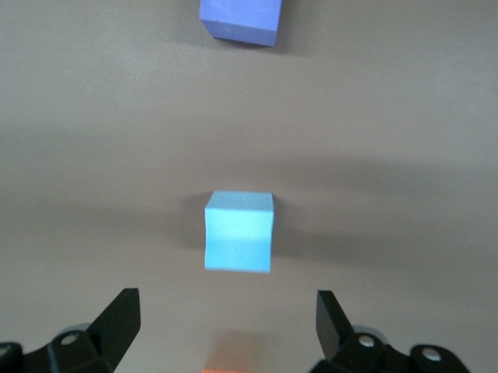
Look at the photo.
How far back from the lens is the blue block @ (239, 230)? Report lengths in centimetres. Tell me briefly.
Roughly 27.1 centimetres from the viewpoint.

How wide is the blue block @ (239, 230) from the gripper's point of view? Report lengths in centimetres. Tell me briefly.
I'd put it at 6.1 centimetres.

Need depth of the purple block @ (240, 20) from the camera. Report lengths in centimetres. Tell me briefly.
Roughly 22.8 centimetres.

